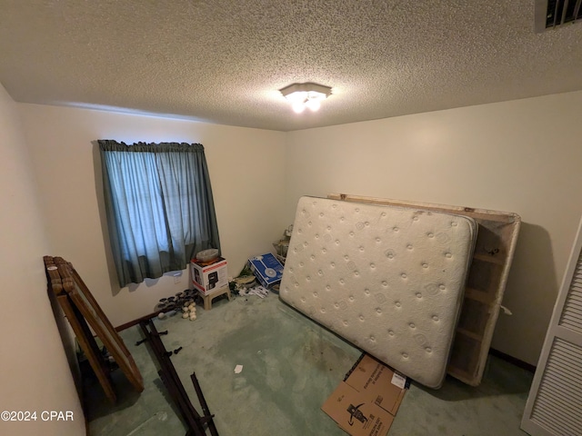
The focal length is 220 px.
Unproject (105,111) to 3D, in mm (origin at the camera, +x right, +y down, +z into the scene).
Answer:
(-1692, -977, 2018)

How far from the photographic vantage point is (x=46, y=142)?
71.0 inches

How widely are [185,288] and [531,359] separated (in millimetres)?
3547

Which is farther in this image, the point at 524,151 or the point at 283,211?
the point at 283,211

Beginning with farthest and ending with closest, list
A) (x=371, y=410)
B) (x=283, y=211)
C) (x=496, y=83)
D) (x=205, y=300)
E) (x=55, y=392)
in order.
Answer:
(x=283, y=211), (x=205, y=300), (x=371, y=410), (x=496, y=83), (x=55, y=392)

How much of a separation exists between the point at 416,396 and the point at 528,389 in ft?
3.00

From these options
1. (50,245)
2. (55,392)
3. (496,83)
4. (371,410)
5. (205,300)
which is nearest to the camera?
(55,392)

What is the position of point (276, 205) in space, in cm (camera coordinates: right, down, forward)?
(-23, -20, 366)

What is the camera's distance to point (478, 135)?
1.87 m

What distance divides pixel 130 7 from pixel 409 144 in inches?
92.0

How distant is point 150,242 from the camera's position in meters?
2.37

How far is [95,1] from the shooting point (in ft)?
2.02

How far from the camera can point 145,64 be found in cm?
105

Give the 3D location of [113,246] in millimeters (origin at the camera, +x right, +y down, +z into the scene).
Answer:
(-1709, 275, 2121)

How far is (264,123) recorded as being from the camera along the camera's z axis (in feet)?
9.10

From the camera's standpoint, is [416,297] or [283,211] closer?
[416,297]

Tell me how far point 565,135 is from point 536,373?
5.33ft

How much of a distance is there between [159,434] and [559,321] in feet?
8.54

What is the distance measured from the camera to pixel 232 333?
2336 millimetres

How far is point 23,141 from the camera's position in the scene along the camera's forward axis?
1612 mm

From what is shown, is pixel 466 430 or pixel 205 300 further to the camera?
pixel 205 300

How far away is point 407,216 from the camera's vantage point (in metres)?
1.87

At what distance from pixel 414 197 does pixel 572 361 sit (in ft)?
4.93
